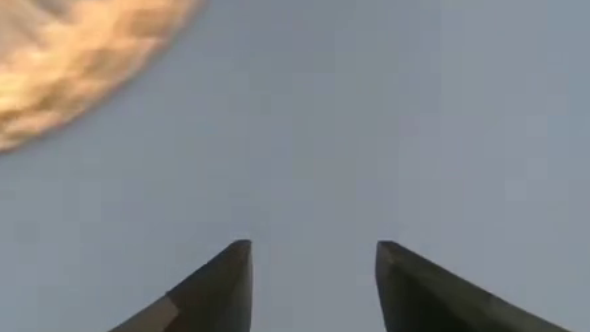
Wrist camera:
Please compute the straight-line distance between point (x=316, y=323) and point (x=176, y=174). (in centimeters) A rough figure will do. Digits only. 10
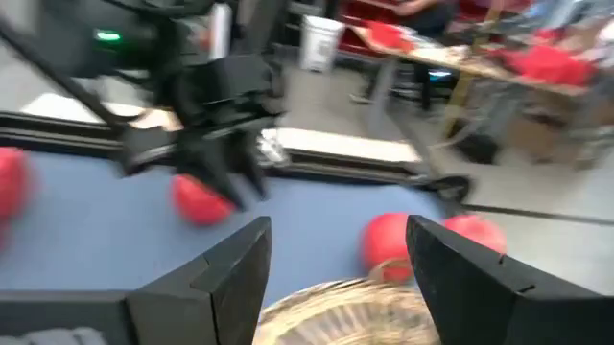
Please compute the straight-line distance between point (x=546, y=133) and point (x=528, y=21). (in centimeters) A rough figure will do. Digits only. 155
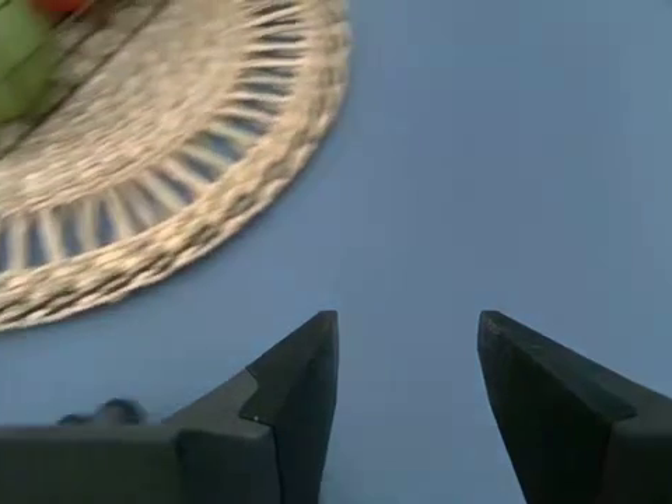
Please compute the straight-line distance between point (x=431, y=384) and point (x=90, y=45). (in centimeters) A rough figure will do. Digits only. 29
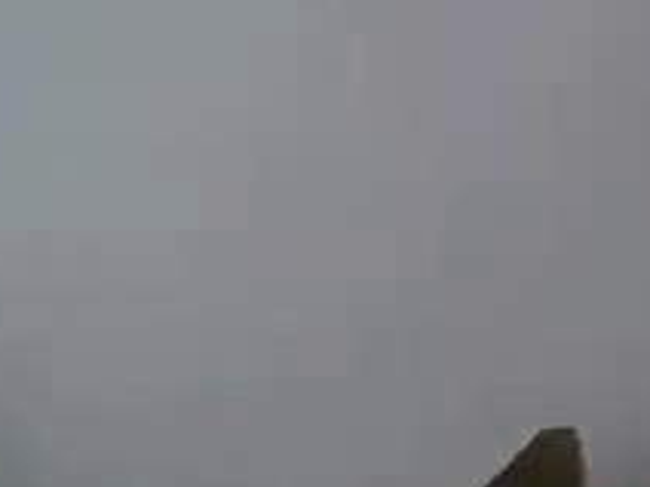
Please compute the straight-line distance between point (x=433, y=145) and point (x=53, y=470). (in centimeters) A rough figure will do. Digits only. 13
